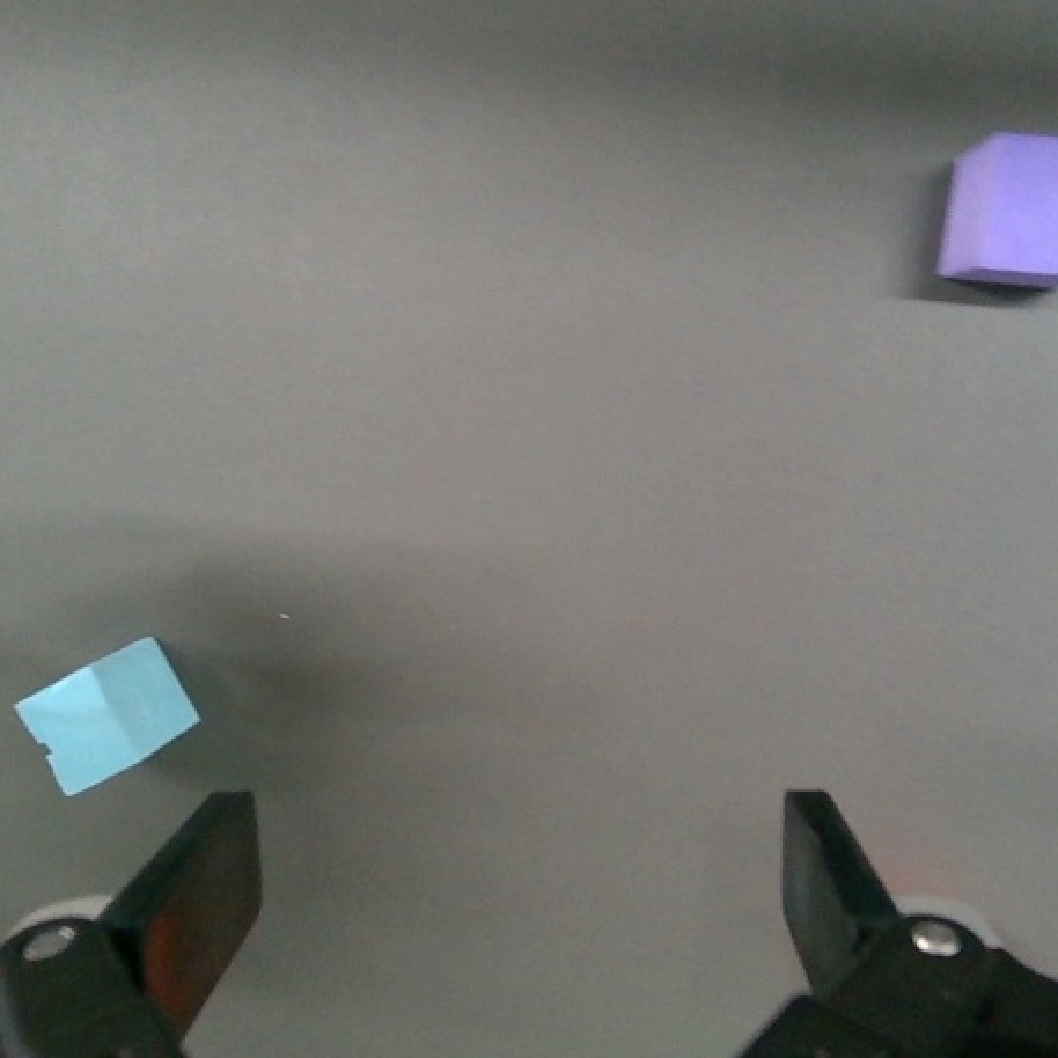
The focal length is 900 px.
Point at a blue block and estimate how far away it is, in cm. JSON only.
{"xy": [121, 709], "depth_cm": 51.9}
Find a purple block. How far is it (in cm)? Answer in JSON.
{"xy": [1042, 202], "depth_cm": 40.5}
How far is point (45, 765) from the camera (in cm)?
58.2
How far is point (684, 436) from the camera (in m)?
0.497
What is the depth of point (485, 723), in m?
0.540
